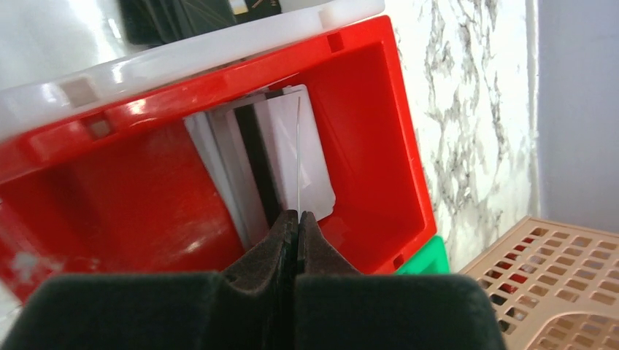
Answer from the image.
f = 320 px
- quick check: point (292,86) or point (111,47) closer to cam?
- point (111,47)
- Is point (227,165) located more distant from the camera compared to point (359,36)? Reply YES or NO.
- YES
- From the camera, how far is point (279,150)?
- about 19.3 centimetres
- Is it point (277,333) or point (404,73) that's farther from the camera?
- point (404,73)
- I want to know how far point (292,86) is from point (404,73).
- about 11.7 centimetres
